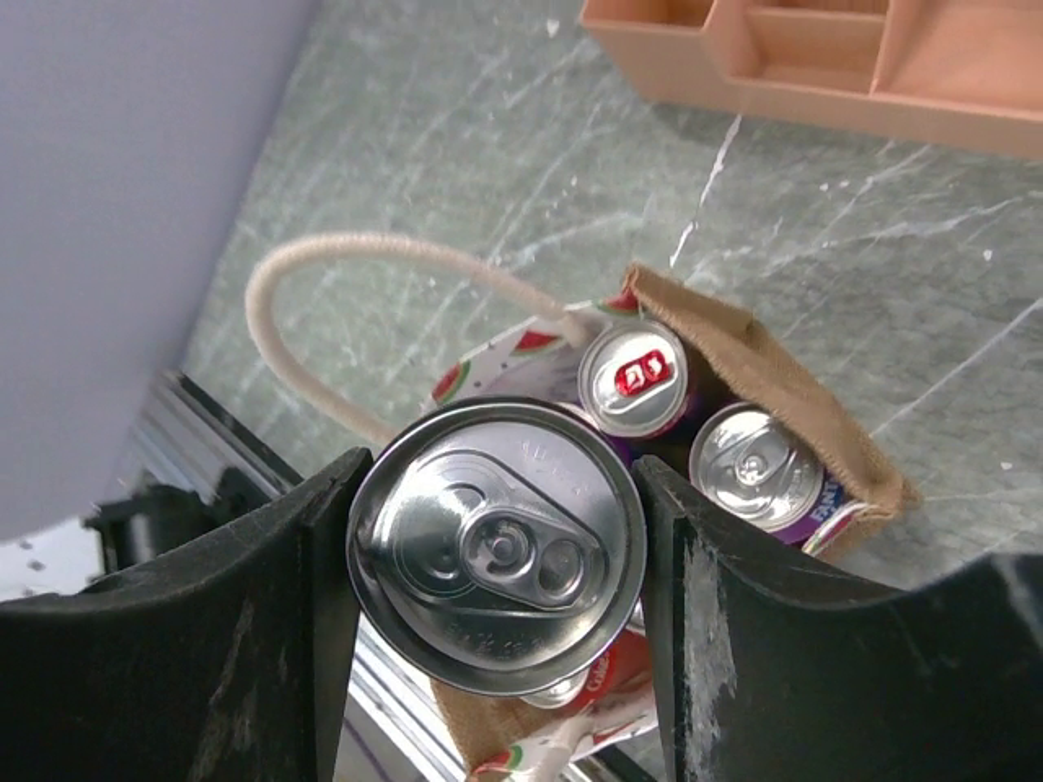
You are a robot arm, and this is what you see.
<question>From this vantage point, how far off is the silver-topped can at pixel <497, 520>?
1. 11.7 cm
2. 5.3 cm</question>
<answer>1.</answer>
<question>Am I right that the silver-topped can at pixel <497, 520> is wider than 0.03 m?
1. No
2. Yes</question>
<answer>2.</answer>
